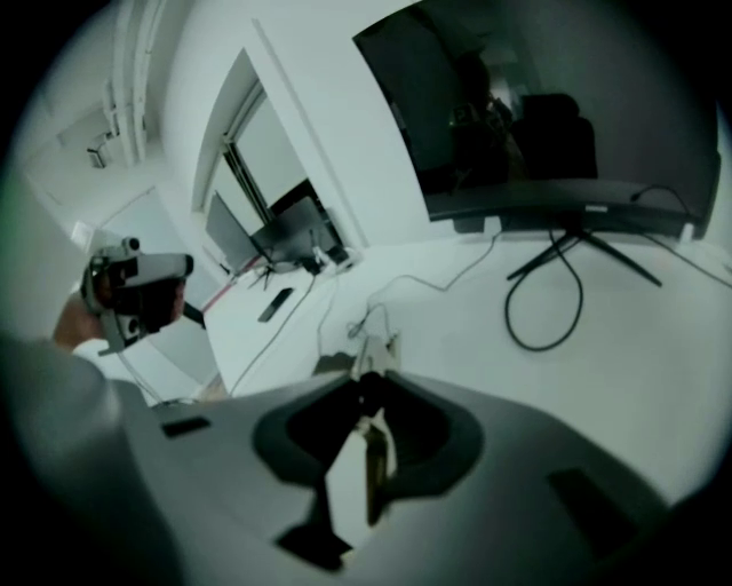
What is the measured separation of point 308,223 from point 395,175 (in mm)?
373

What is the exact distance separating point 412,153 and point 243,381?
597 millimetres

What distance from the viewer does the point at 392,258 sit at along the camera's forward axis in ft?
1.60

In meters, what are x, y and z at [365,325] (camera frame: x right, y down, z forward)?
(-0.009, 0.074, 0.324)

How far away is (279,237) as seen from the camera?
2.609 feet

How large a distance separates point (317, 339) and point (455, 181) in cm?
39.8

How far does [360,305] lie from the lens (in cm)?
38.1

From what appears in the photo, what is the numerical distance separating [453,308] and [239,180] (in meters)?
1.57

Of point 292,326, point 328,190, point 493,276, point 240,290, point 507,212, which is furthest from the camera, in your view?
point 240,290

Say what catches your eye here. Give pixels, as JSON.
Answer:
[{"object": "clip", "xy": [373, 349]}]

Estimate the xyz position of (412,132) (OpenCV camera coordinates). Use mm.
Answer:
(66, -245, 214)

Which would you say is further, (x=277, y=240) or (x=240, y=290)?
(x=240, y=290)

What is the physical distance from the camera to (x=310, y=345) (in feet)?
1.12

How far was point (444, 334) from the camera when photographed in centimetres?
24.2

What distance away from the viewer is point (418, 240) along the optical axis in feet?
1.88

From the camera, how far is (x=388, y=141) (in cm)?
40.1

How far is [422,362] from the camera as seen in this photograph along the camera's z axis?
8.78 inches

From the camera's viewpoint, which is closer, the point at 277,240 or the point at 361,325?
the point at 361,325
